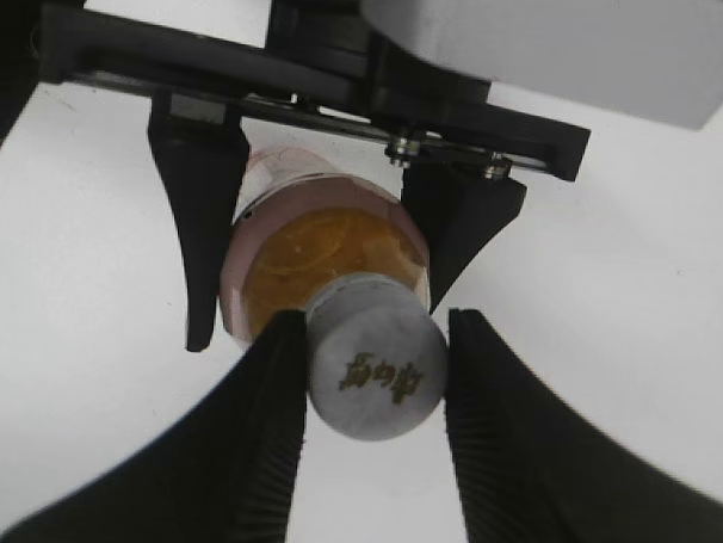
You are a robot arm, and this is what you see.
the bottle located at <313, 255> up/down offset (gripper frame) ... 8 millimetres up.
the bottle located at <313, 255> horizontal side vs hand ... Left.
axial distance tip to the bottle located at <313, 255> ... 31 millimetres.
distance from fingertips to the cap located at <378, 375> ... 10 millimetres.
